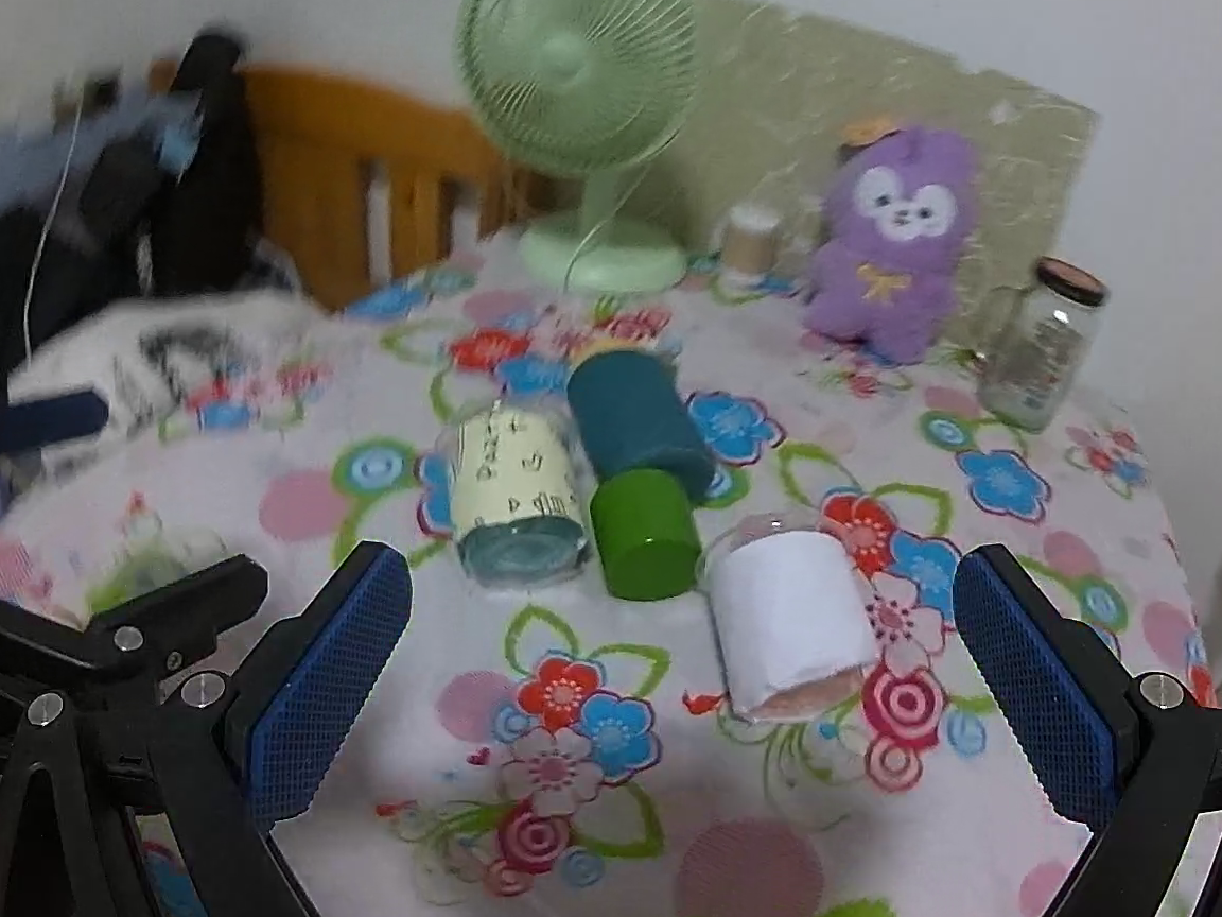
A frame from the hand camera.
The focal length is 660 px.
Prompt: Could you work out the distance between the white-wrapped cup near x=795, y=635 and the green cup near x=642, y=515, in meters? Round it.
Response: 0.09 m

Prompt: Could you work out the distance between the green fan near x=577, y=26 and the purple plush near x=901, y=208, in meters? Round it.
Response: 0.32 m

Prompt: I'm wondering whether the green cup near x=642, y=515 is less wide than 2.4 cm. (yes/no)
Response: no

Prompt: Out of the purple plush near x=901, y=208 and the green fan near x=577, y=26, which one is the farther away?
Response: the purple plush

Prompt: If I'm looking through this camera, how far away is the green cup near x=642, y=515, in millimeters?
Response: 301 mm

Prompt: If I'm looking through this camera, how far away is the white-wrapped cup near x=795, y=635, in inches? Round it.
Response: 9 in

